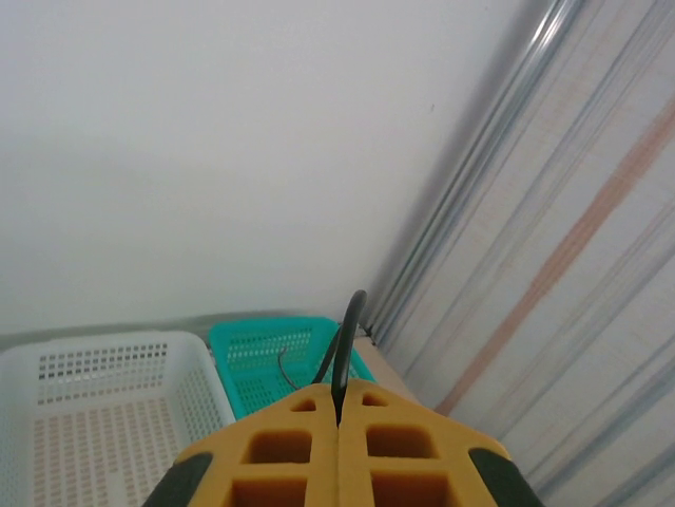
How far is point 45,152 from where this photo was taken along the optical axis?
0.483 meters

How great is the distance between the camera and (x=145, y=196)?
581mm

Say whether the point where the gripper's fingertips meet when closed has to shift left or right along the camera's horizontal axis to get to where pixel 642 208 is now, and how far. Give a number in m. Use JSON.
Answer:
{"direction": "right", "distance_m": 0.483}

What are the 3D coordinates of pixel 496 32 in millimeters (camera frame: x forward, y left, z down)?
(751, -301, -403)

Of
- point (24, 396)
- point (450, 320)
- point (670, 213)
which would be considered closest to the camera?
point (24, 396)

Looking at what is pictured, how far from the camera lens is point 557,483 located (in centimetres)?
73.1

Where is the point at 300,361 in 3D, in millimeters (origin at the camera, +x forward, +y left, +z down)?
(819, 66, 220)

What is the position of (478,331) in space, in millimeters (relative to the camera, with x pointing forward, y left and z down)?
(850, -301, 166)

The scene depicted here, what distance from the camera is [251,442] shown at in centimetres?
6.9

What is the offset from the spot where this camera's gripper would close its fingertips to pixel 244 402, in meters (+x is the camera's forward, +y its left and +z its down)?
(0.610, 0.154, 0.226)

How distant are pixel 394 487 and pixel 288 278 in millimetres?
804

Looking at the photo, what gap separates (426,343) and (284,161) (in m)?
0.542

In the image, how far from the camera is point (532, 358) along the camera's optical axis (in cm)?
76.6

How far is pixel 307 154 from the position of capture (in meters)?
0.687

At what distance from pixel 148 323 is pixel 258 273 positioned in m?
0.217

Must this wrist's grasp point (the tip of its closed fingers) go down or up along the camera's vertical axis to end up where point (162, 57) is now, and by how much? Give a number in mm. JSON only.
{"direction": "up", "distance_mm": 265}

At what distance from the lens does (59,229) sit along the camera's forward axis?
1.792 feet

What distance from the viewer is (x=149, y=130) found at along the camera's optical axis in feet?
1.733

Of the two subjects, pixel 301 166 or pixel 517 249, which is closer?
pixel 301 166

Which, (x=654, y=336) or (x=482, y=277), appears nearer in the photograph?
(x=654, y=336)

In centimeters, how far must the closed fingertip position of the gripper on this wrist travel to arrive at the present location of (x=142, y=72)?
51.7

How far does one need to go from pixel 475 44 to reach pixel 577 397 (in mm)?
651

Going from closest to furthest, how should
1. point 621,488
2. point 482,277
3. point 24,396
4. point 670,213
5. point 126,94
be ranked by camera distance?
point 126,94, point 24,396, point 670,213, point 621,488, point 482,277

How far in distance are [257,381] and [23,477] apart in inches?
13.89

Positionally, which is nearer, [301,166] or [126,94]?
[126,94]

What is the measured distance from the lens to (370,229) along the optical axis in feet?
2.962

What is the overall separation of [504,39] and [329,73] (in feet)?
1.280
